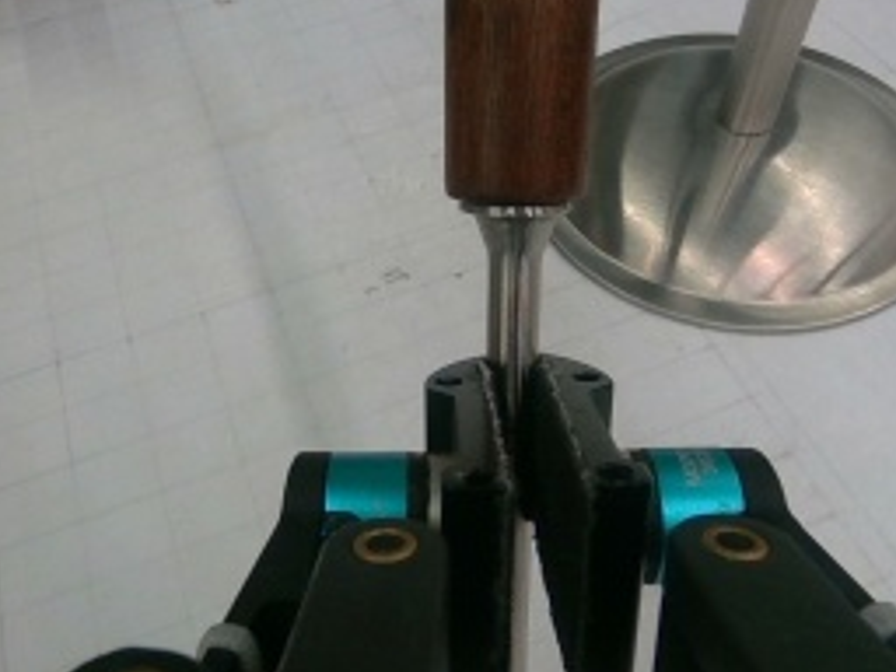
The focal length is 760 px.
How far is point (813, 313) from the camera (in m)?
0.226
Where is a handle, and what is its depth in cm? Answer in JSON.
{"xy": [523, 19], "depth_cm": 8.4}
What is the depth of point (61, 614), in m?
0.199
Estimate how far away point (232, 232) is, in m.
0.266
